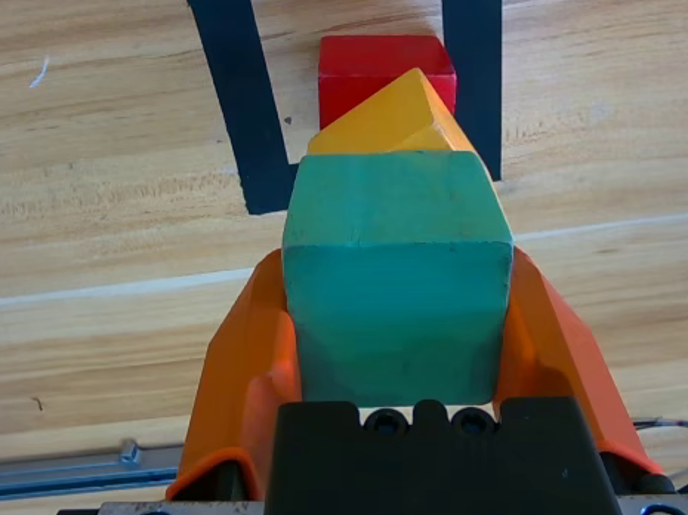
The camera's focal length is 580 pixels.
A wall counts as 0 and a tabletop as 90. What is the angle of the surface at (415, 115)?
~3 deg
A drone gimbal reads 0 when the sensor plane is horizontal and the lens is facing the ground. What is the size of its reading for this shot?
~37 deg
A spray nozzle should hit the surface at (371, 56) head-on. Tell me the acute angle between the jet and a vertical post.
~89 deg
